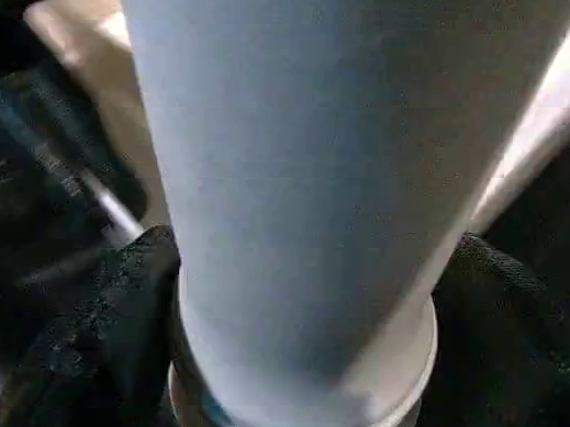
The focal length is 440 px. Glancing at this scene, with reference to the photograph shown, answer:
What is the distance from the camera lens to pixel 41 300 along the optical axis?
0.452 feet

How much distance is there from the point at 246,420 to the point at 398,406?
0.095 feet

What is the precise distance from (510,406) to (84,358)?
0.066 m

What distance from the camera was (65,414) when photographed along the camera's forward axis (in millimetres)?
57

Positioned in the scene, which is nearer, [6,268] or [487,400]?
[487,400]

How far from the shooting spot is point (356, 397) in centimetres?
7.8

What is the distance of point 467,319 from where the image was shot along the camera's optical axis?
0.256ft

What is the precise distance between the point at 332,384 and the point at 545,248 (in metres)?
0.125

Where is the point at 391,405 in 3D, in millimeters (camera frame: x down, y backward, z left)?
(36, -81, -20)

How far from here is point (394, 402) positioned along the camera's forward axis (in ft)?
0.266

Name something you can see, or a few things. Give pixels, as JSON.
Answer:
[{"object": "leg", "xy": [342, 169]}]

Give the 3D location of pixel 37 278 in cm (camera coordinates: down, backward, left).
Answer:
(2.2, -14.3, 8.3)

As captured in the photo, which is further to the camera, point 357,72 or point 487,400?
point 487,400

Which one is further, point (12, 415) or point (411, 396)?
point (411, 396)

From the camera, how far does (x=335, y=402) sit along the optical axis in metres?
0.078

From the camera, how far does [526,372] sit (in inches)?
2.62

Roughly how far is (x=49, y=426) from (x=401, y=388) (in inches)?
2.30

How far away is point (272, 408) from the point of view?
7.9 centimetres
